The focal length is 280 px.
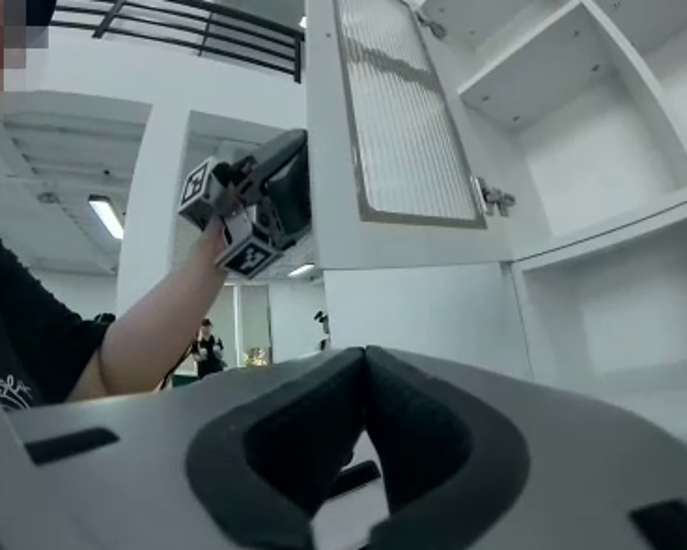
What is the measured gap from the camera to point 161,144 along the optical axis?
118.6 centimetres

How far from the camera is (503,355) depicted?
2.079 ft

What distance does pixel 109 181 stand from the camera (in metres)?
2.253

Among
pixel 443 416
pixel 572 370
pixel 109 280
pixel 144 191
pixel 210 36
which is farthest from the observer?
pixel 109 280

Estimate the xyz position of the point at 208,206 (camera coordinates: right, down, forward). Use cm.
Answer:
(-16.2, -7.7, 31.3)

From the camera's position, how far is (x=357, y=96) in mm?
298

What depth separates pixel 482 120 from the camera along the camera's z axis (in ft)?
1.475

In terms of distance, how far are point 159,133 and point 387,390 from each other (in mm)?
1625

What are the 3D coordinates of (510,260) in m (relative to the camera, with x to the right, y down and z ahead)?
(0.238, -0.013, 0.367)

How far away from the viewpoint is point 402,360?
0.100 meters

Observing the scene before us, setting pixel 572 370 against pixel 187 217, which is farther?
pixel 572 370

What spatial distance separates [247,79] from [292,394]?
1998 millimetres

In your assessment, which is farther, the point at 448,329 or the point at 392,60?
the point at 448,329

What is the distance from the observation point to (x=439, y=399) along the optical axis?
0.246ft

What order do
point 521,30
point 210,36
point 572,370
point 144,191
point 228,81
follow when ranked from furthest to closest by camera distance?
point 210,36
point 228,81
point 144,191
point 521,30
point 572,370

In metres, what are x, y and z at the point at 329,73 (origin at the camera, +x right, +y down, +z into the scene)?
(-0.021, -0.241, 0.285)

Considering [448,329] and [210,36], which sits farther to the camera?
[210,36]

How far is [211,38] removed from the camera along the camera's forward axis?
1.666 metres

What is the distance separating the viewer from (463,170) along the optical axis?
363 millimetres

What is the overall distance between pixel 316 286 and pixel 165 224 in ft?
18.412

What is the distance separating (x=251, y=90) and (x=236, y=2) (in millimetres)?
2372

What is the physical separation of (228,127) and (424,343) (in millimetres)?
1579

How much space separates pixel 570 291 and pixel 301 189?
0.501 metres
